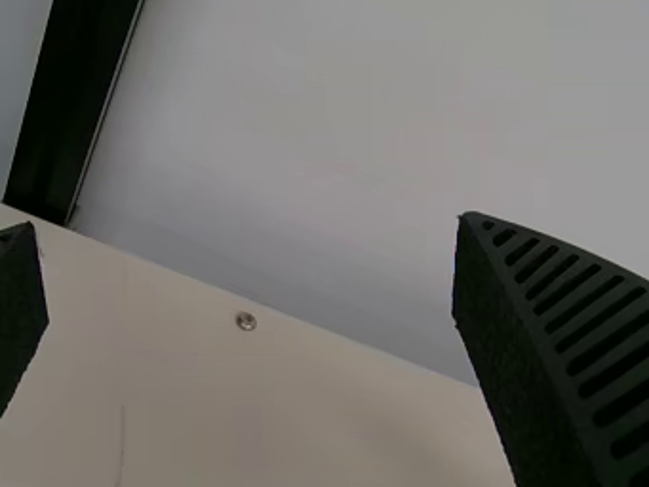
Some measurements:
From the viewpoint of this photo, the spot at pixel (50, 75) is 40.8cm away.
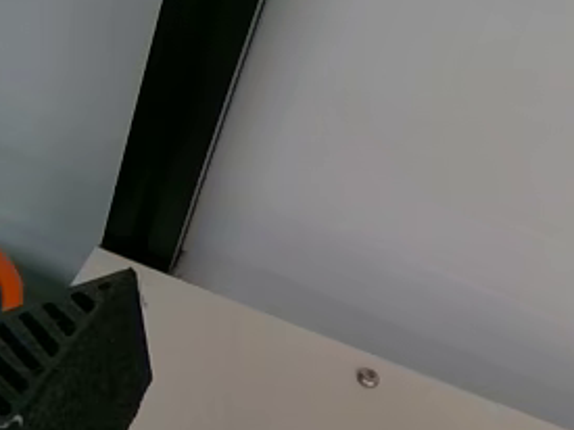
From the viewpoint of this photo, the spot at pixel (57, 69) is 46.9cm away.
